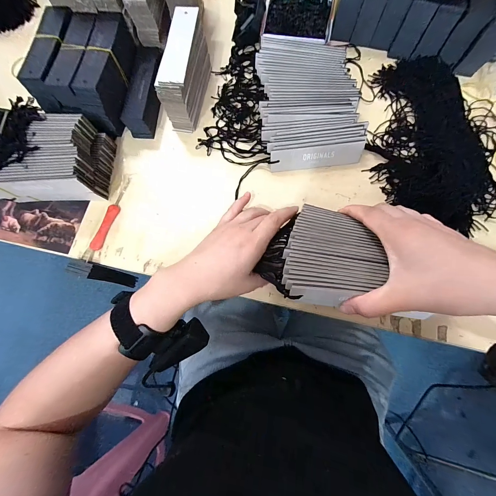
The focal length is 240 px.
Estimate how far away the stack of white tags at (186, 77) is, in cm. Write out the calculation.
Opposite edges: (201, 11), (171, 123)
Physical span ≈ 16.2 cm
Apparent span = √((201 - 171)² + (123 - 11)²) = 116 px
Distance = focal length · physical span / apparent span = 240 · 16.2 / 116 = 33.5 cm
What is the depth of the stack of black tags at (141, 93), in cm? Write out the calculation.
Opposite edges: (152, 47), (136, 138)
Physical span ≈ 13.6 cm
Apparent span = √((152 - 136)² + (138 - 47)²) = 92 px
Distance = focal length · physical span / apparent span = 240 · 13.6 / 92 = 35.5 cm
